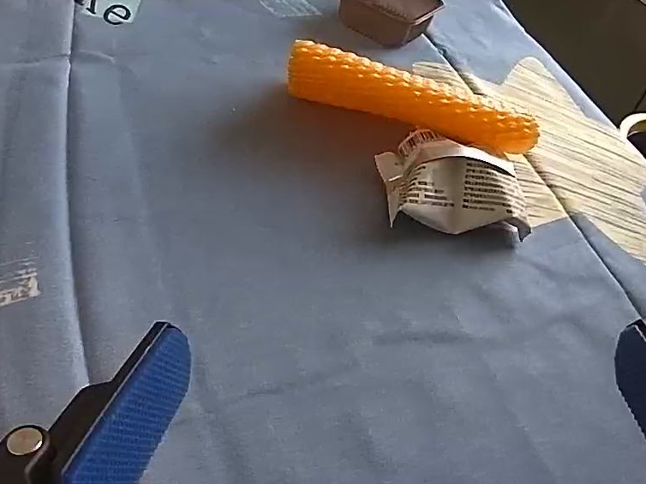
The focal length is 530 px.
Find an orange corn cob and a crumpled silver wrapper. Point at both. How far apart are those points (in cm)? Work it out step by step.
Orange corn cob: at (409, 97), depth ≈ 27.0 cm
Crumpled silver wrapper: at (453, 194), depth ≈ 26.1 cm
Difference across the image ≈ 5.5 cm
Depth difference = 27.0 - 26.1 = 0.9 cm
Distance = √(difference across the image² + depth difference²) = √(5.5² + 0.9²) = 5.6 cm
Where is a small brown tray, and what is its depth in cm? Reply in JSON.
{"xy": [387, 7], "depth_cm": 40.1}
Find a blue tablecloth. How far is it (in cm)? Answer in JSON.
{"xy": [229, 305], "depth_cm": 20.1}
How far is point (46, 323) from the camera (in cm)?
16.6
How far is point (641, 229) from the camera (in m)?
0.320
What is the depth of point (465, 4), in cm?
47.7
